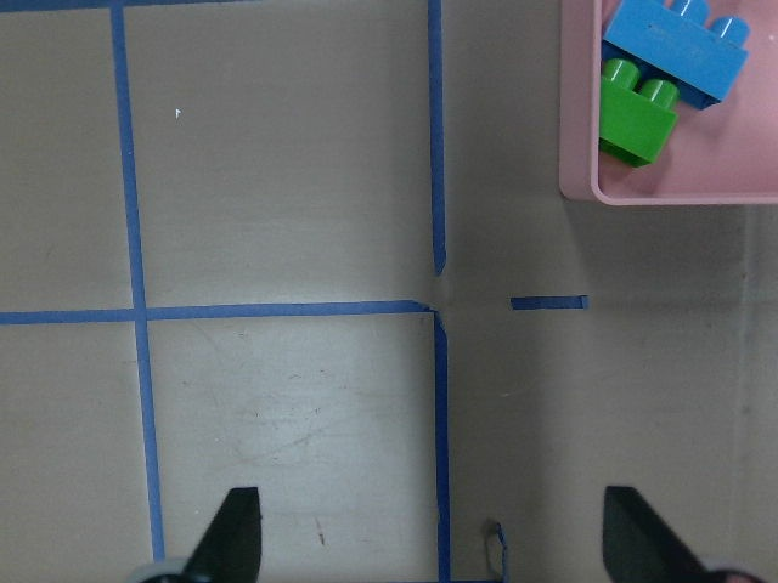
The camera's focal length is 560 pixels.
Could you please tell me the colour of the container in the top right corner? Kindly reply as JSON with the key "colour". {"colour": "pink"}
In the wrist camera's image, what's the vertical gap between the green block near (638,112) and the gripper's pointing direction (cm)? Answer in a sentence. That's 16 cm up, gripper frame.
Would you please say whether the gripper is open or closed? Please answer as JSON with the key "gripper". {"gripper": "open"}
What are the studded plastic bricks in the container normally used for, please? Building and play
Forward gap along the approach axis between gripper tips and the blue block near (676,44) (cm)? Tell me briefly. Around 25 cm forward.
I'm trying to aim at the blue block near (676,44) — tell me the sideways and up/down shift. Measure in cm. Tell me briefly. 18 cm to the right and 20 cm up, roughly.
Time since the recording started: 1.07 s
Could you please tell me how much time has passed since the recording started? 1.07 seconds
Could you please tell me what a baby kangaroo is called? A baby kangaroo is called a joey.
